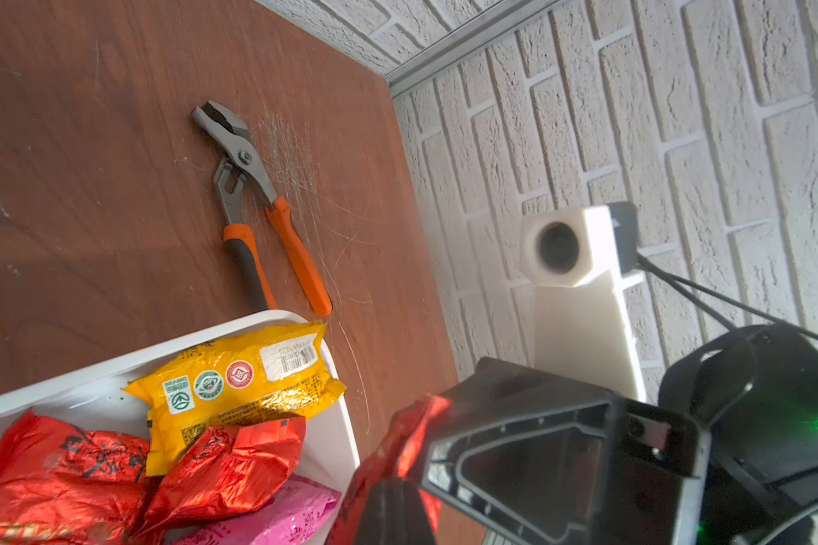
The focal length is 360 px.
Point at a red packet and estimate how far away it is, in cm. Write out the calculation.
Position in the image: (239, 463)
Edge pixels: (215, 427), (229, 516)
Size in the image = √((229 − 215)² + (516 − 427)²) = 90 px
Actual size ≈ 4.8 cm
Depth = focal length × actual size ÷ size in the image = 360 × 4.8 ÷ 90 = 19.2 cm
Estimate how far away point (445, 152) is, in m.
0.607
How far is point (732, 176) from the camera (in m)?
0.430
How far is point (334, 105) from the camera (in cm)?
45.5
